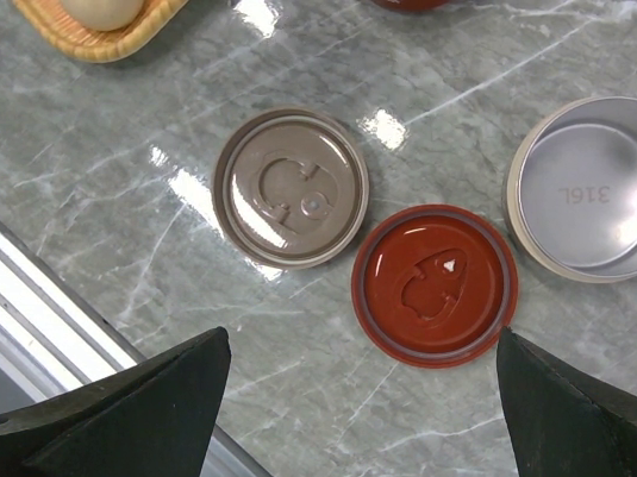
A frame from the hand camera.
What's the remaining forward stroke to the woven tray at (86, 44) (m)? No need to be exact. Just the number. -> 0.27
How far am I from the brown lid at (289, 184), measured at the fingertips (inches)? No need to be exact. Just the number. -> 9
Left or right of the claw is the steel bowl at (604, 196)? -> right
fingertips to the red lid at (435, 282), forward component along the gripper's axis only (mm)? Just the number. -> 140
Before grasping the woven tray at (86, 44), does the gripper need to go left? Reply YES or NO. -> YES
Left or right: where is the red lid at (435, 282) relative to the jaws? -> right
